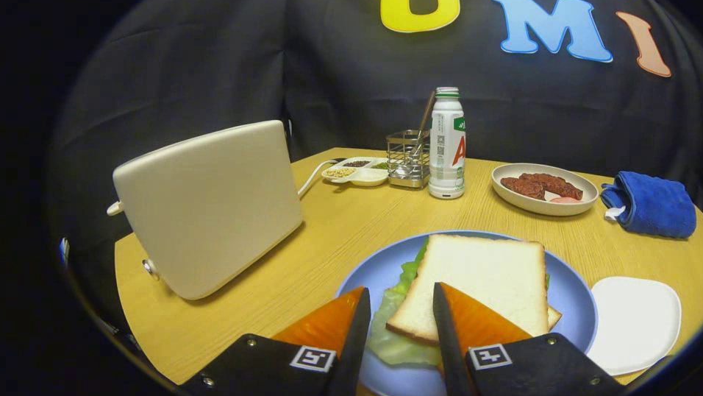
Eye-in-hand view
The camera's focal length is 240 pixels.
Q1. Given the spot at 427,318 and the spot at 258,221, return the one farther from the camera. Answer in a sentence.
A1. Given the spot at 427,318 and the spot at 258,221, the farther one from the lens is the spot at 258,221.

Q2. Length of the straight line joining the greens at 398,350 and the spot at 502,93 (mm)? Answer in a sentence.
A2. In the real scene, the greens at 398,350 and the spot at 502,93 are separated by 721 mm, point to point.

Q3. Depth of the greens at 398,350 from the viewer (mm)? Answer in a sentence.
A3. In camera coordinates, the greens at 398,350 have a depth of 122 mm.

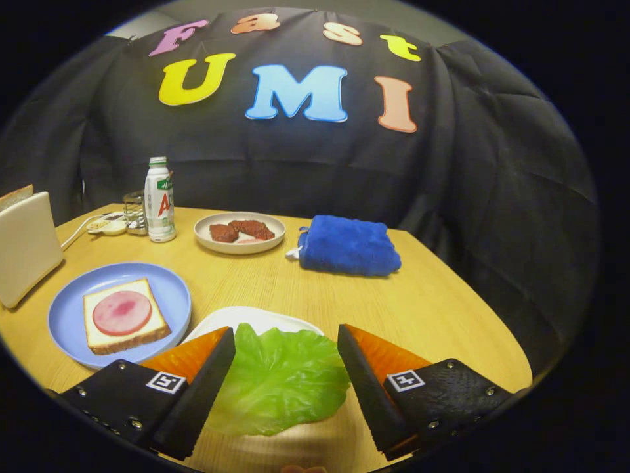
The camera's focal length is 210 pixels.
Q4. Given the folded blue cloth at 349,244 and the leafy greens at 279,380, return the one farther from the camera. Answer in a sentence.
A4. Given the folded blue cloth at 349,244 and the leafy greens at 279,380, the farther one from the lens is the folded blue cloth.

Q5. Length of the straight line joining the white bottle at 160,201 and the folded blue cloth at 349,244 (mm)? Answer in a sentence.
A5. In the real scene, the white bottle at 160,201 and the folded blue cloth at 349,244 are separated by 383 mm, point to point.

Q6. Depth of the spot at 427,173 from the viewer (mm)? Answer in a sentence.
A6. In camera coordinates, the spot at 427,173 has a depth of 739 mm.

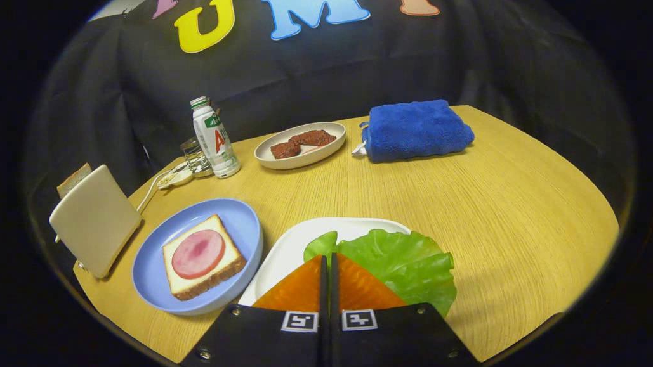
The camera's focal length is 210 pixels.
Q7. Given the white bottle at 215,138 and the white tray at 289,250, return the one farther from the camera. Answer in a sentence.
A7. Given the white bottle at 215,138 and the white tray at 289,250, the farther one from the lens is the white bottle.

Q8. Length of the straight line joining the spot at 453,220 and the folded blue towel at 417,128 (mm)? Answer in a sentence.
A8. In the real scene, the spot at 453,220 and the folded blue towel at 417,128 are separated by 177 mm, point to point.

Q9. Depth of the folded blue towel at 417,128 from the viewer (mm)? Answer in a sentence.
A9. In camera coordinates, the folded blue towel at 417,128 has a depth of 289 mm.

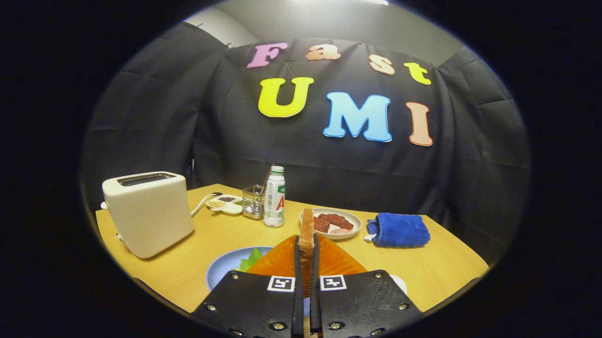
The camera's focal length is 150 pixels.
Q10. Given the small condiment dish at 225,203 and the folded blue cloth at 399,229, return the one farther from the camera. Answer in a sentence.
A10. Given the small condiment dish at 225,203 and the folded blue cloth at 399,229, the farther one from the lens is the small condiment dish.

Q11. Length of the straight line joining the spot at 221,134 and the small condiment dish at 225,203 (mm)? Answer in a sentence.
A11. In the real scene, the spot at 221,134 and the small condiment dish at 225,203 are separated by 559 mm, point to point.

Q12. Depth of the white bottle at 274,196 from the viewer (mm)? Answer in a sentence.
A12. In camera coordinates, the white bottle at 274,196 has a depth of 420 mm.

